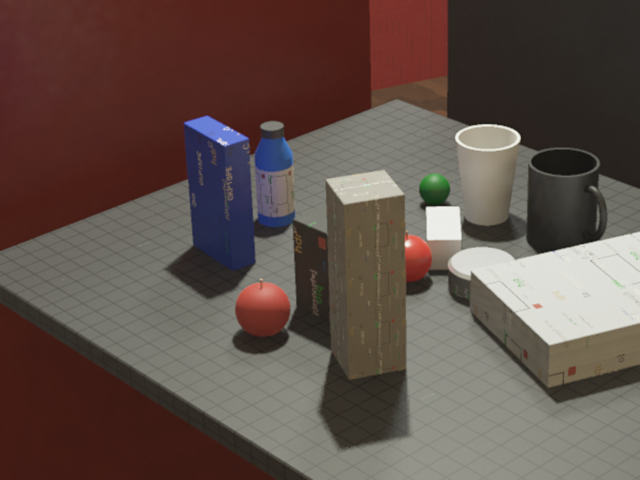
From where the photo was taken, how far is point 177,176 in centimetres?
241.0

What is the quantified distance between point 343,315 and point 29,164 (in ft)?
2.025

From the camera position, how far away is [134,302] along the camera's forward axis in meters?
2.011

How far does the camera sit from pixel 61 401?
239.8cm

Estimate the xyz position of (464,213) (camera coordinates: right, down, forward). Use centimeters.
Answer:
(19.4, -3.6, 219.0)

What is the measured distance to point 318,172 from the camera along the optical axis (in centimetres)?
233.5

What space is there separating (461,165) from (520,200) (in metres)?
0.132

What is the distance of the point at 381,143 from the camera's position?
242.0 centimetres

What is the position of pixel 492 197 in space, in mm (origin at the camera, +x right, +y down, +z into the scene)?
(226, -56, 2144)

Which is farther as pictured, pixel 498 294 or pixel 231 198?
pixel 231 198

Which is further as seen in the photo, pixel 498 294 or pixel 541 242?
pixel 541 242

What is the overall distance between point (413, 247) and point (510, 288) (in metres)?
0.160

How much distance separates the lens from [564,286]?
189.6 centimetres

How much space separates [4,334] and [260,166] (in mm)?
451

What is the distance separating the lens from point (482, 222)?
2166 millimetres

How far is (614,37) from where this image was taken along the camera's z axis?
2.361 metres

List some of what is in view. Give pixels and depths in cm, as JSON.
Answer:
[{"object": "box", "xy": [443, 235], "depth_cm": 205.0}]

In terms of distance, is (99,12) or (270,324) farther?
(99,12)
